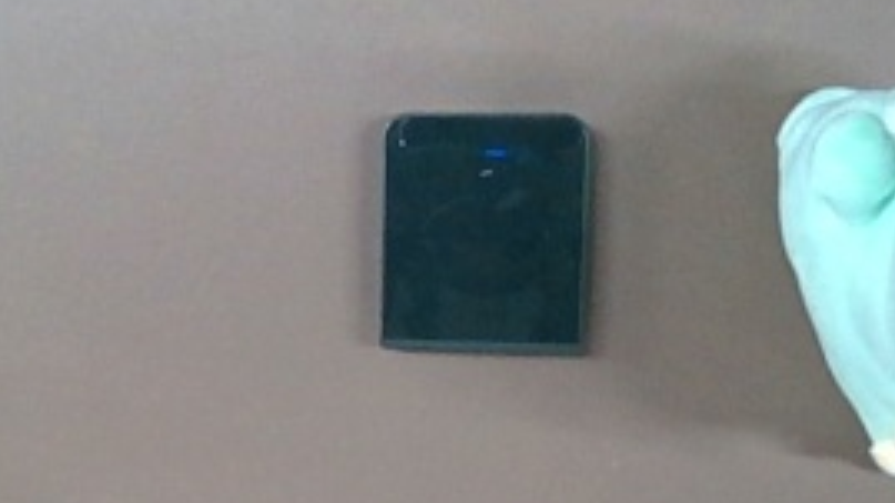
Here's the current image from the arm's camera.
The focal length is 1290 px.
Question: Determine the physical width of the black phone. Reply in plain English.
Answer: It measures about 2.8 inches.

